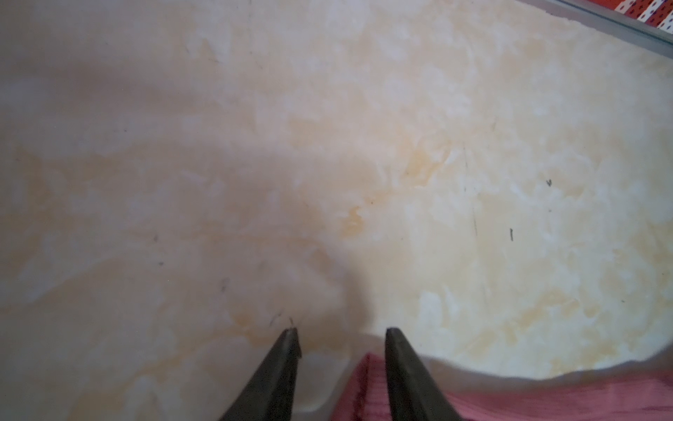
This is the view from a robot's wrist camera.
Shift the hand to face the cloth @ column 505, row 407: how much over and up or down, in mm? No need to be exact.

right: 79 / down: 42

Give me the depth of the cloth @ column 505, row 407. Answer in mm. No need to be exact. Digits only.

112

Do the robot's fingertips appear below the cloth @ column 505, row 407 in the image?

no

